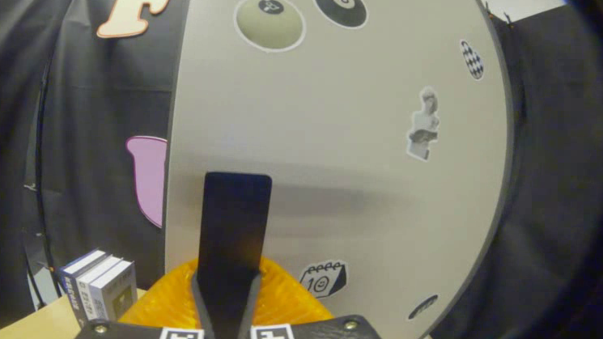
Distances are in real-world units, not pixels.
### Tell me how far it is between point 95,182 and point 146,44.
44.3cm or so.

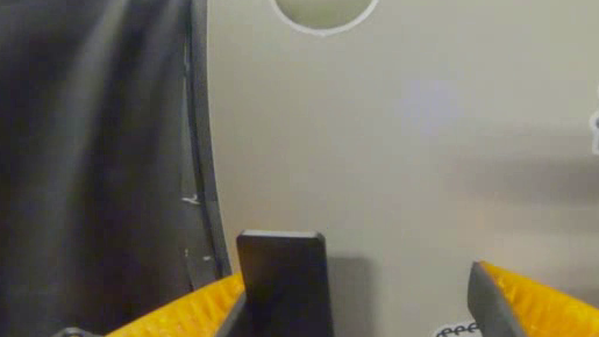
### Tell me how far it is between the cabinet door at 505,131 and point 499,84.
2.0cm or so.

